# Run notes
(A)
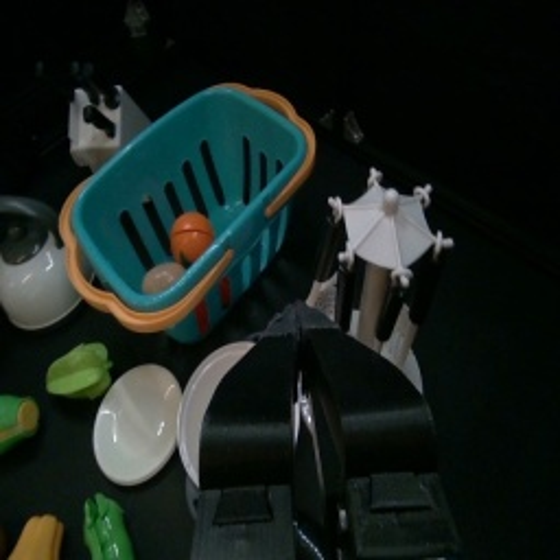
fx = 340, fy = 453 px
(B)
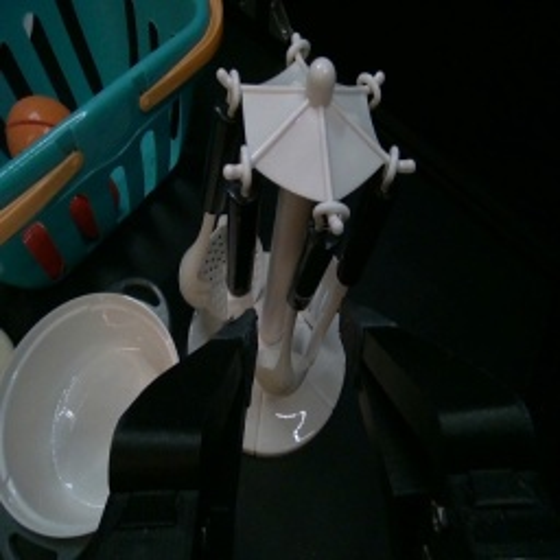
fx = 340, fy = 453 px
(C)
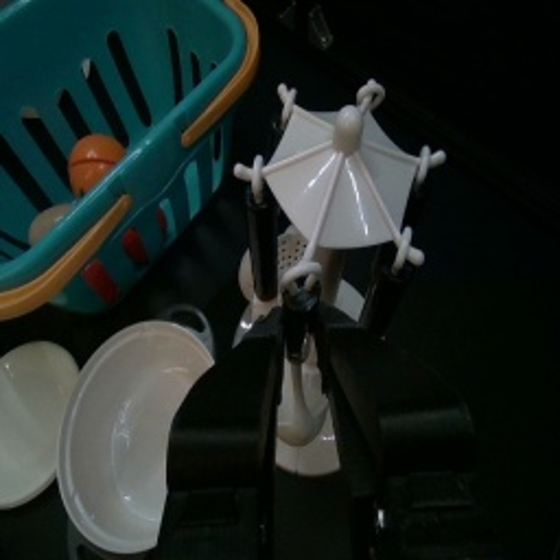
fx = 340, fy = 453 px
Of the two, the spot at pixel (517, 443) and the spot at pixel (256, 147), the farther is the spot at pixel (256, 147).
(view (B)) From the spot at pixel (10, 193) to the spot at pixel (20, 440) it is 12 cm.
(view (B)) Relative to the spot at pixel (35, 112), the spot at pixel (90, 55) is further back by 6 cm.
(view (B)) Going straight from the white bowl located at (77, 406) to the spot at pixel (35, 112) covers 19 cm.
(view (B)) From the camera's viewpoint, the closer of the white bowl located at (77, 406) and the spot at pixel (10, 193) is the spot at pixel (10, 193).
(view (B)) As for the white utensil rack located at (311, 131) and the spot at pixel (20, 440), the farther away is the spot at pixel (20, 440).
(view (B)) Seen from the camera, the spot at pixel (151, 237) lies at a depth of 33 cm.
